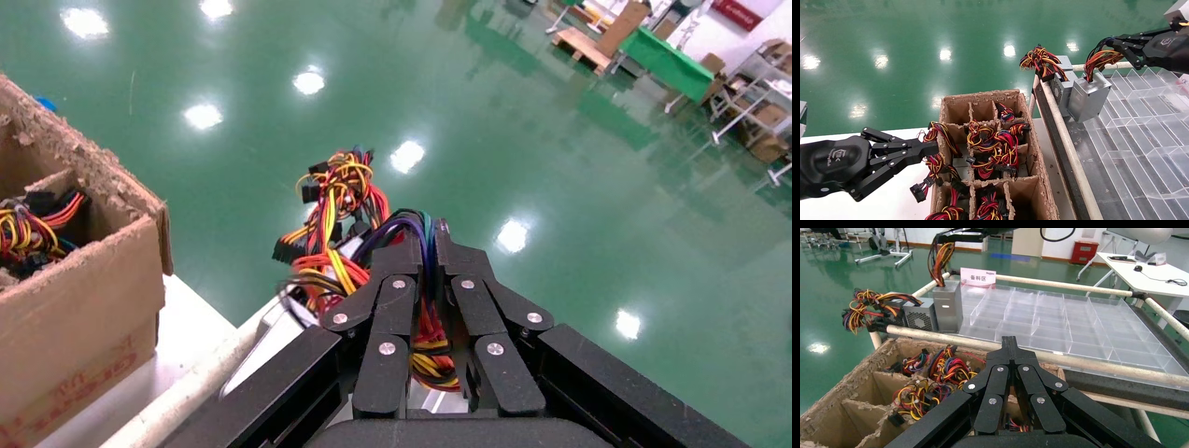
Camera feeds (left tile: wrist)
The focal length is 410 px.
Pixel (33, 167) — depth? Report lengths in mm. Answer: Estimated at 387 mm.
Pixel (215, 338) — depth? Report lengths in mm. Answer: Estimated at 555 mm.
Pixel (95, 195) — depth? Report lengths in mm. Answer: Estimated at 365 mm.
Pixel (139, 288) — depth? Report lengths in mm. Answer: Estimated at 385 mm.
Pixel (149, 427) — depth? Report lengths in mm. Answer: Estimated at 298 mm.
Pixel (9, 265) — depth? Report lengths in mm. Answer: Estimated at 299 mm.
